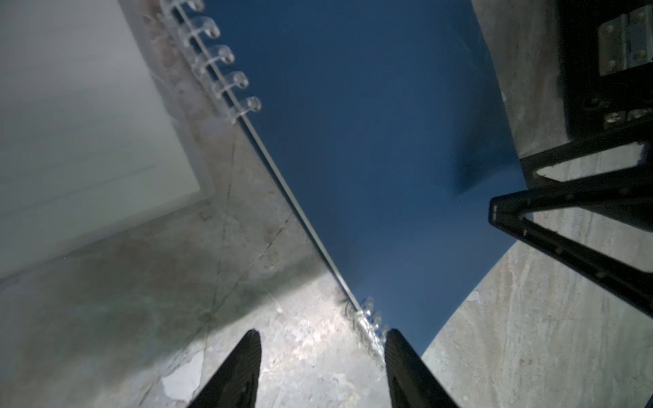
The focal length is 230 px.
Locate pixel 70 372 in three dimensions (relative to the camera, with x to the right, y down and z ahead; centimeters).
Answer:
(-9.9, 6.0, 8.9)

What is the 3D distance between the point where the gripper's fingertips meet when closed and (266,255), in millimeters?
43

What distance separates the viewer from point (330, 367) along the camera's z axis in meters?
0.13

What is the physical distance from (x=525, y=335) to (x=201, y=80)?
0.960ft

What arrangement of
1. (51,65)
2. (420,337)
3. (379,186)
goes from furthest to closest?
(420,337)
(379,186)
(51,65)

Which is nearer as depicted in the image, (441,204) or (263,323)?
(263,323)

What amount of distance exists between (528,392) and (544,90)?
24.5 cm

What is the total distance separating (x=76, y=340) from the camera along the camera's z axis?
8.9 cm

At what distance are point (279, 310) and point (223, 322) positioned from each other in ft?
0.09

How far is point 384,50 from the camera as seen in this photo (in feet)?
0.40

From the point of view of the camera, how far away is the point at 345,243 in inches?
4.95

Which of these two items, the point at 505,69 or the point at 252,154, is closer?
the point at 252,154

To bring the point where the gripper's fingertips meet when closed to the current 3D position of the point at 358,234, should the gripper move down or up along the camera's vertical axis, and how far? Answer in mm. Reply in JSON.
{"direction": "up", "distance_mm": 36}

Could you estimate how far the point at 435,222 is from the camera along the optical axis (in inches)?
5.78

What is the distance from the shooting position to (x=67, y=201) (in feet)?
0.27

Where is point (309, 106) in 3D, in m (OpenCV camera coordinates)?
(-0.006, -0.046, 0.112)

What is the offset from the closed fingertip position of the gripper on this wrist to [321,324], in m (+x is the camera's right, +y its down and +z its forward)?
(-0.001, 0.010, 0.031)

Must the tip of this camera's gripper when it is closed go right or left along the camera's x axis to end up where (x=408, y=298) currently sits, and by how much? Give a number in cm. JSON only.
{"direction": "right", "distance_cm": 5.5}

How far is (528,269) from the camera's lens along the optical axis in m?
0.19

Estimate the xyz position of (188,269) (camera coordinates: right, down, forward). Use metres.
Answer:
(-0.059, 0.026, 0.101)

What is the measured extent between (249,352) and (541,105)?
10.05 inches

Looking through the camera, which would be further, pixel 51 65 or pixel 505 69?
pixel 505 69

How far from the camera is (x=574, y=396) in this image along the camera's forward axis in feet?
0.78

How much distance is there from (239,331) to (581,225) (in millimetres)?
311

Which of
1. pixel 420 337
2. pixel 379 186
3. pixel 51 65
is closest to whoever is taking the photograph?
pixel 51 65

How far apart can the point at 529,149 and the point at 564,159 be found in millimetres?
27

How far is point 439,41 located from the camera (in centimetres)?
13.5
